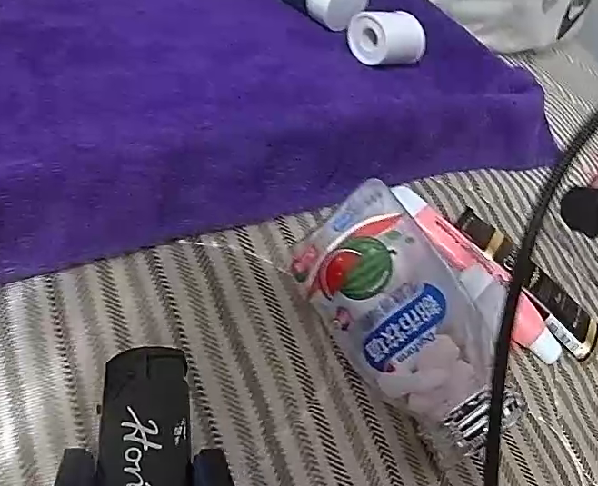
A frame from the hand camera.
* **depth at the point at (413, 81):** 11.6 in
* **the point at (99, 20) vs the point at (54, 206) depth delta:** 4.3 in
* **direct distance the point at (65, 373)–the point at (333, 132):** 4.5 in
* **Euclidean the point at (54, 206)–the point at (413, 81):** 8.6 in
